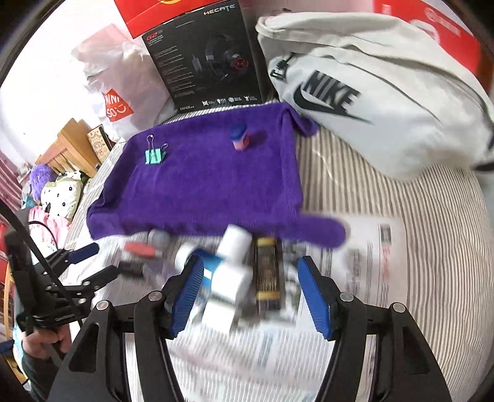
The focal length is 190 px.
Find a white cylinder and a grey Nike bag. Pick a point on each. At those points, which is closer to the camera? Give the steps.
White cylinder: at (234, 246), depth ≈ 18.1 cm
Grey Nike bag: at (371, 77), depth ≈ 14.4 cm
Comparison: 14.4 < 18.1
Closer: grey Nike bag
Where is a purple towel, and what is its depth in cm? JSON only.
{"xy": [206, 186], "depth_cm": 25.6}
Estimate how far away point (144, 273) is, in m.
0.210
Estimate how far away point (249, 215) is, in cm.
18.2
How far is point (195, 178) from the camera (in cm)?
26.9
